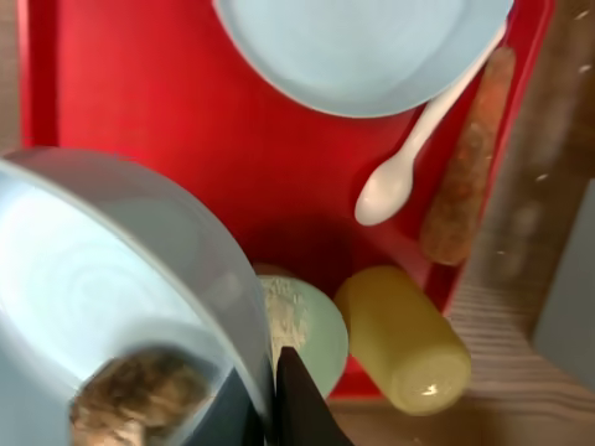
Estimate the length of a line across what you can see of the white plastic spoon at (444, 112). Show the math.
Real span ≈ 15.2 cm
Edges: (362, 223), (504, 34)
Apparent span = sqrt((504 - 362)^2 + (223 - 34)^2) = 236 px
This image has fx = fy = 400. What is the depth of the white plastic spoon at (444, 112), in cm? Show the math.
Distance = focal length * real span / apparent span = 400 * 15.2 / 236 = 25.8 cm
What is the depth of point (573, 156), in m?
0.306
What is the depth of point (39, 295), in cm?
12.4
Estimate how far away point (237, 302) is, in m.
0.083
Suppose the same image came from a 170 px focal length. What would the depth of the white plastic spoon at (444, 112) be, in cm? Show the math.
Distance = focal length * real span / apparent span = 170 * 15.2 / 236 = 10.9 cm
